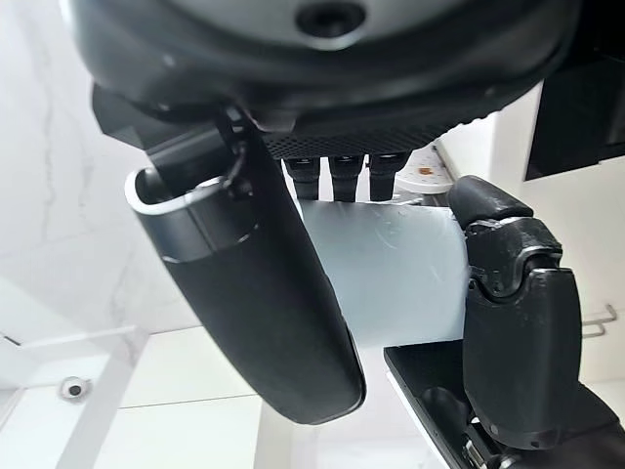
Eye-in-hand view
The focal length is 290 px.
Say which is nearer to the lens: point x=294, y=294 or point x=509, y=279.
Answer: Point x=294, y=294
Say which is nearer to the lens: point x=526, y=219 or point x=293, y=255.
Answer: Point x=293, y=255
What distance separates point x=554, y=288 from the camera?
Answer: Roughly 8.1 cm
